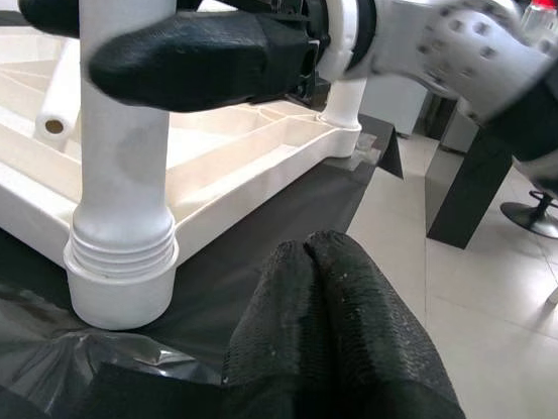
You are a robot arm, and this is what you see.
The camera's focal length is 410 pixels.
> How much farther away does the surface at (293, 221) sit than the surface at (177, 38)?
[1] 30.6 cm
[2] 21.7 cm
2
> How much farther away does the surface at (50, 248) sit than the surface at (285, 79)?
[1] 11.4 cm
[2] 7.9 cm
2
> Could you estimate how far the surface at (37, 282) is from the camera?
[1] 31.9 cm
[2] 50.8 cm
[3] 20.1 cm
3
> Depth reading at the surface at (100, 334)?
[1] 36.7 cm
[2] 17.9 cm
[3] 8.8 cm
2
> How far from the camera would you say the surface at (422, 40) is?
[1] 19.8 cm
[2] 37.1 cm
1
